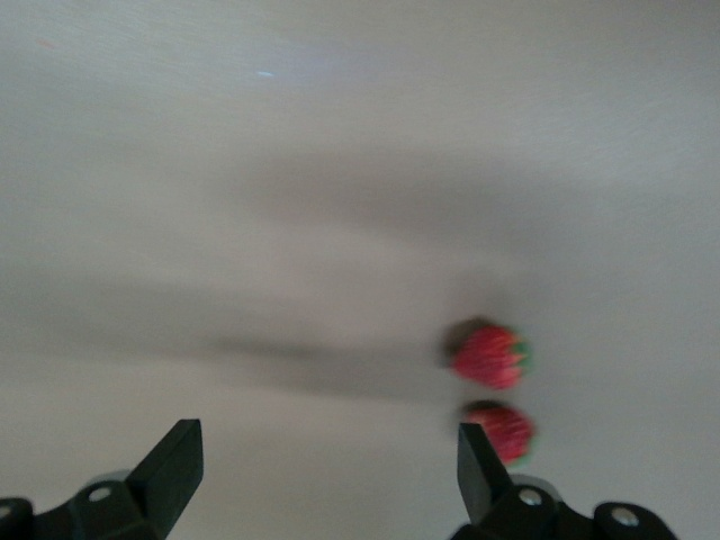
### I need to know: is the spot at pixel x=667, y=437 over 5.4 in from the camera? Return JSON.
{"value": true}

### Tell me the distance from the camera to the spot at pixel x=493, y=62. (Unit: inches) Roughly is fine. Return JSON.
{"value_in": 7}

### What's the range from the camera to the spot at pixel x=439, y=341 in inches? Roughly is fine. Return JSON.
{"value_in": 9}

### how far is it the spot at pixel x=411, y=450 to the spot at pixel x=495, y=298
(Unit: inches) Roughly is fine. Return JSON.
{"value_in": 4}

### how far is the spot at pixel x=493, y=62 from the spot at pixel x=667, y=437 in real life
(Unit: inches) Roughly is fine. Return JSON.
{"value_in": 10}

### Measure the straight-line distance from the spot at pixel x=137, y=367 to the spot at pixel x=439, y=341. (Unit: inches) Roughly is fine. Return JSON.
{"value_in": 6}

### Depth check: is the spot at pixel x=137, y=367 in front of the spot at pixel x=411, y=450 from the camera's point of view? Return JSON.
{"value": true}

